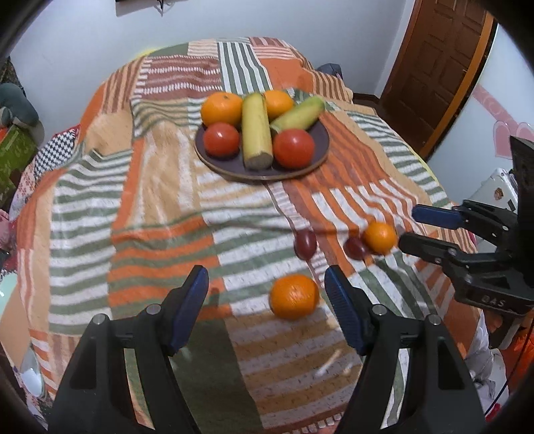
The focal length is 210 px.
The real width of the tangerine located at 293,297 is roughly 1.4 inches.
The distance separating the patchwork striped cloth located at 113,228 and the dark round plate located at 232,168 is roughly 6.1 inches.
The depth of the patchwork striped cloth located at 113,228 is 7.1 inches.
